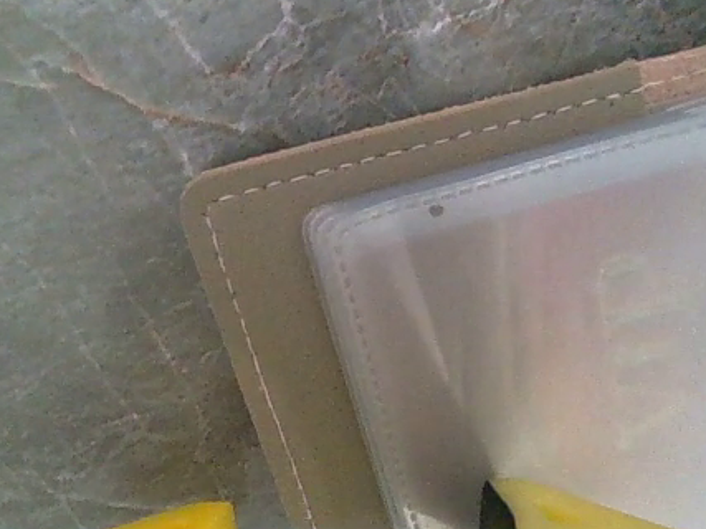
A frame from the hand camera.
Q1. Can you tell how far the bare table @ (27, 207) is from the camera, in centimeters? No need to be exact. Say it as you would aloud.
A1. nine centimetres

Q2. Can you tell how far point (177, 142) is from the camera, in centimeters? No need to be exact. Say it as you would aloud.
A2. eight centimetres

Q3. Can you tell how far point (462, 404) is from the camera, in centimeters? No need to be exact. Say it as you would aloud.
A3. nine centimetres

Q4. Can you tell how far point (333, 394) is from the camera, in centimeters? No need to be exact. Say it as you would aloud.
A4. ten centimetres

Q5. Can you tell how far point (151, 52) is from the camera, in centimeters? No need to be exact. Say it as you would aloud.
A5. eight centimetres

Q6. Can you tell how far point (412, 478) is from the camera, in centimeters? No need to be exact. Say it as you would aloud.
A6. ten centimetres

Q7. What distance is point (364, 493) from the camera at, in centimeters? No need to be exact. Say it as you would aloud.
A7. ten centimetres

Q8. How far is point (574, 86) from me, looking through this camera, in centimeters? No need to be exact. Say it as you would aloud.
A8. nine centimetres

